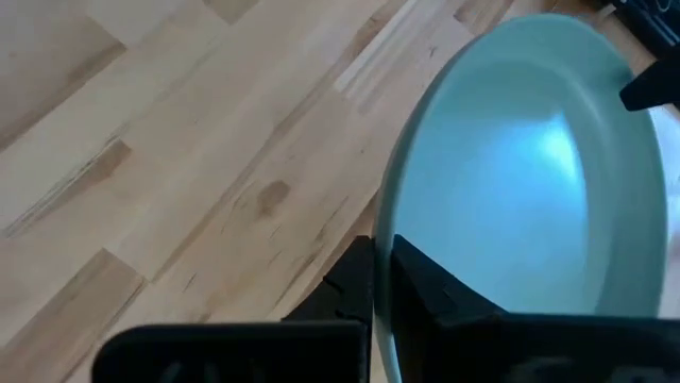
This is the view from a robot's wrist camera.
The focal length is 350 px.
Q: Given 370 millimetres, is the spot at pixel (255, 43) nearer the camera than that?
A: yes
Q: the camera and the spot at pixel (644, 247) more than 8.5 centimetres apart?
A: yes
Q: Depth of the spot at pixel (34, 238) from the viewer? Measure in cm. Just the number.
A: 22.6
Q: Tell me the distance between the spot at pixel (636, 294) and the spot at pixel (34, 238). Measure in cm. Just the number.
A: 36.1
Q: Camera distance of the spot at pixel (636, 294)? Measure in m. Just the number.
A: 0.177
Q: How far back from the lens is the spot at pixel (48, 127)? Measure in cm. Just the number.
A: 23.8
